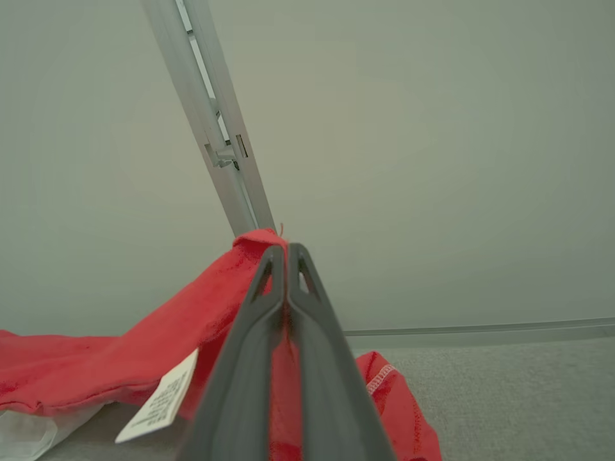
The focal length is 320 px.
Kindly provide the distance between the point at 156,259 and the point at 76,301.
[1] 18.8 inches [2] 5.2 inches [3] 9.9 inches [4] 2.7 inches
3
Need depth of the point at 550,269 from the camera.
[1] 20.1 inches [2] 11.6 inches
1
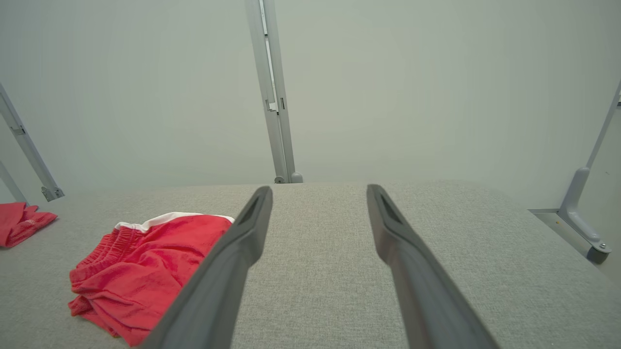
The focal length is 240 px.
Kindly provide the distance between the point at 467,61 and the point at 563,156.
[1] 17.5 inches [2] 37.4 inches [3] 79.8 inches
1
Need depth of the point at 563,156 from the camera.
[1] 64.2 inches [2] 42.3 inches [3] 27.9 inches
3
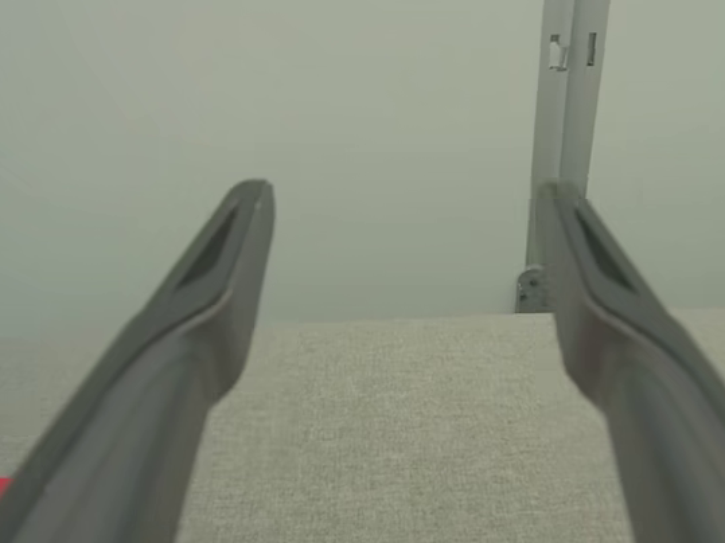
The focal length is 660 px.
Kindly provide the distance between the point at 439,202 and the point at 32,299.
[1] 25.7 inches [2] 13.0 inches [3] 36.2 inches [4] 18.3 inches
4
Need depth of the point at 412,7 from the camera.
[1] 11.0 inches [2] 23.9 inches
2
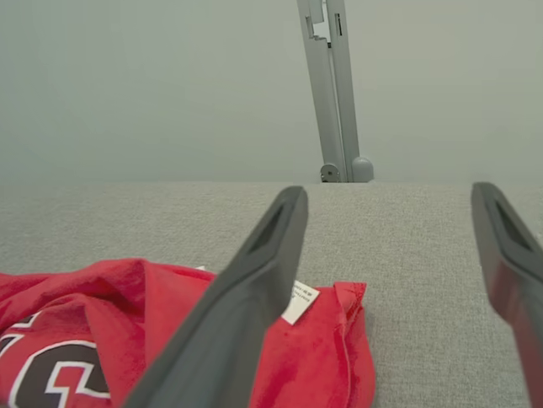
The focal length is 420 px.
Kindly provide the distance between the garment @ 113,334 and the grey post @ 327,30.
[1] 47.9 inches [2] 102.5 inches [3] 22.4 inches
3
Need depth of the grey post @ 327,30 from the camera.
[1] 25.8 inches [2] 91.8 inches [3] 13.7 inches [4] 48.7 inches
1
